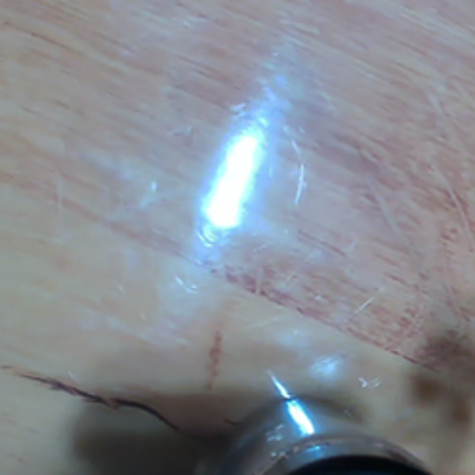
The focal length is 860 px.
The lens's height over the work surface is 30.2 cm.
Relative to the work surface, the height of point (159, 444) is 0.0 cm.
